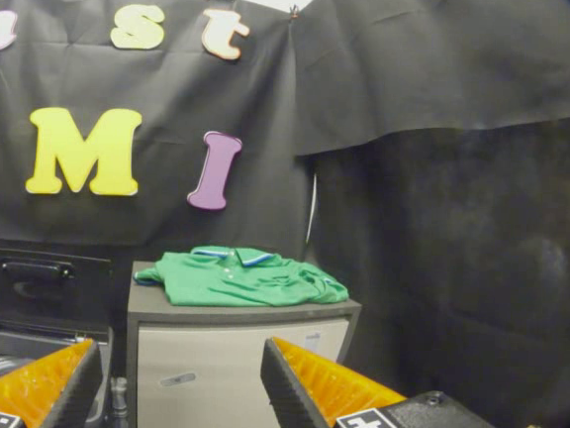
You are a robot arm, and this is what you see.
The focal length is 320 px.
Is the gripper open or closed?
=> Open
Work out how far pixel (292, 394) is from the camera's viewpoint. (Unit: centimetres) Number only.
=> 10.3
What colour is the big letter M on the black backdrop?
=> Yellow
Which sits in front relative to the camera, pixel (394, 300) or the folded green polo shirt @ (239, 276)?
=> folded green polo shirt @ (239, 276)
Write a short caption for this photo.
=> A gripper faces a folded shirt lying on a small cabinet in front of black sheeting decorated with letters.
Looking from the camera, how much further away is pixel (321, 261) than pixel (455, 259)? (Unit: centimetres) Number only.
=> 43.3
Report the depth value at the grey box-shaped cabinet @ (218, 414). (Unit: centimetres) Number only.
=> 45.4
